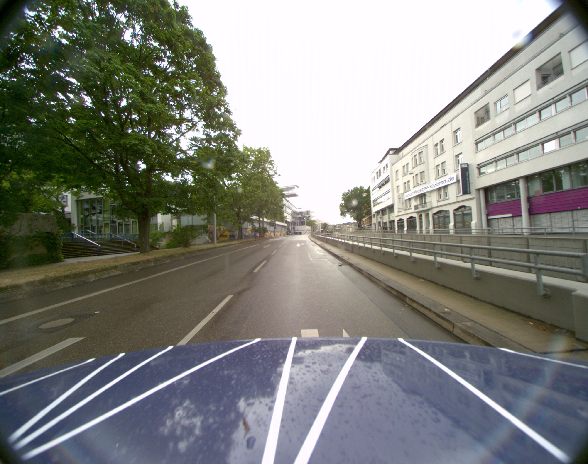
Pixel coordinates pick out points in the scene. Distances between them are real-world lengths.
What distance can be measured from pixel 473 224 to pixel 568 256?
21009mm

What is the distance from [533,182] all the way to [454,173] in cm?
888

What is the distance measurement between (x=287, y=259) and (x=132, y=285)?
7.15 metres

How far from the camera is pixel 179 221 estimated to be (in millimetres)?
31311

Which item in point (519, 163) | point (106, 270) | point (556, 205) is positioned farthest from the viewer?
point (519, 163)

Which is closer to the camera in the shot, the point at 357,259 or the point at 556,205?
the point at 357,259

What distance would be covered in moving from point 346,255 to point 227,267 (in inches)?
251

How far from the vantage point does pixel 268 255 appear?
47.5 feet

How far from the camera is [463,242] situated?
1385 cm

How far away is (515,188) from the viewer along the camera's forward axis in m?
21.9

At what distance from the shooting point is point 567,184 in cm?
1813

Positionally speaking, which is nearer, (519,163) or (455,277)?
(455,277)

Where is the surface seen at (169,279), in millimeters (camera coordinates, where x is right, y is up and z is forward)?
(-4970, -1771, 8186)

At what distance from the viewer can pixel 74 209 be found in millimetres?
35196

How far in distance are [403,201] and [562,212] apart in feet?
81.2

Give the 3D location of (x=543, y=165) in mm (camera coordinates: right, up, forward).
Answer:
(22436, 6243, 18655)

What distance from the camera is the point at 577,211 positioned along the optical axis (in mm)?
17272

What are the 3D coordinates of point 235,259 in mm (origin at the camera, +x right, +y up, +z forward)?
(-3884, -1618, 13377)

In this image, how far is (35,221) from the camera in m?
13.8

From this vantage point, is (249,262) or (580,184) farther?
(580,184)

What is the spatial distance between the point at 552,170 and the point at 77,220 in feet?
207

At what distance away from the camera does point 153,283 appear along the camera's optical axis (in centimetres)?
750

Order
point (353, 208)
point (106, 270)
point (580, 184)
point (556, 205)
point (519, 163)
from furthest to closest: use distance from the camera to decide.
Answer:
1. point (353, 208)
2. point (519, 163)
3. point (556, 205)
4. point (580, 184)
5. point (106, 270)
